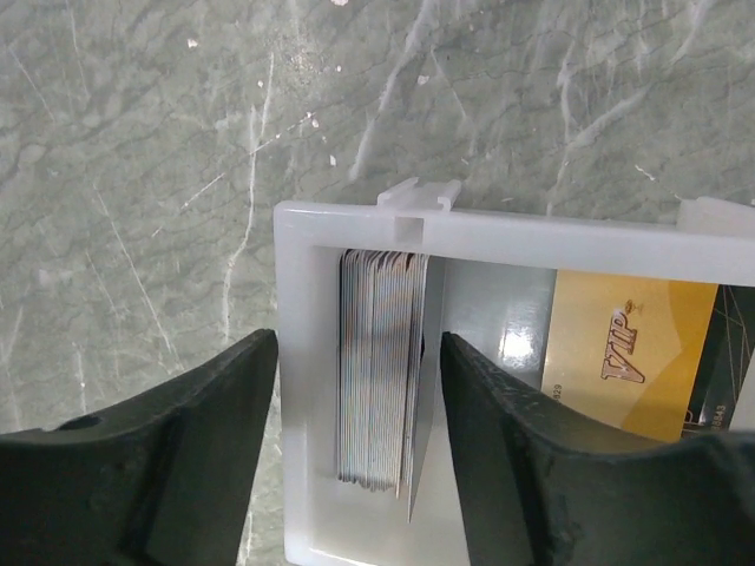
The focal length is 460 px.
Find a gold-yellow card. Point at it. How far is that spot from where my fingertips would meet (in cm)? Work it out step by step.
Where the fingertips would meet: at (380, 344), depth ≈ 14.9 cm
Gold-yellow card: at (625, 335), depth ≈ 17.0 cm
Forward = object depth − fingertip depth = 17.0 − 14.9 = 2.1 cm
Right of the fingertips ≈ 9.1 cm
Down from the fingertips ≈ 0.0 cm
Total distance = √(forward² + right² + down²) = √(2.1² + 9.1² + 0.0²) = 9.3 cm
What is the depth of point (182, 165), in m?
0.20
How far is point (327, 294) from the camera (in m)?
0.13
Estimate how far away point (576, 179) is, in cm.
17.0
